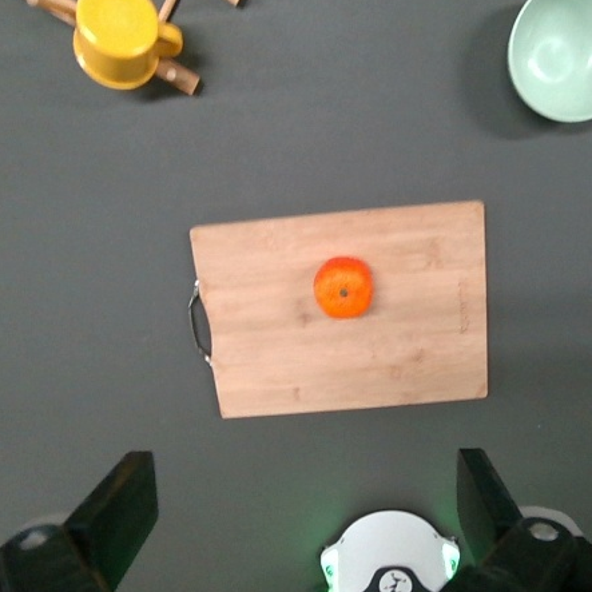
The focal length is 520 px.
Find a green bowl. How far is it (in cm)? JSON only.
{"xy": [581, 34], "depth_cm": 52.3}
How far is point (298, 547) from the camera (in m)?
0.705
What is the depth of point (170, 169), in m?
0.578
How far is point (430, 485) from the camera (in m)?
0.679
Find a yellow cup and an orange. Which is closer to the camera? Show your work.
Yellow cup: at (120, 40), depth ≈ 44.5 cm
Orange: at (344, 278), depth ≈ 53.9 cm
Comparison: 44.5 < 53.9
Closer: yellow cup
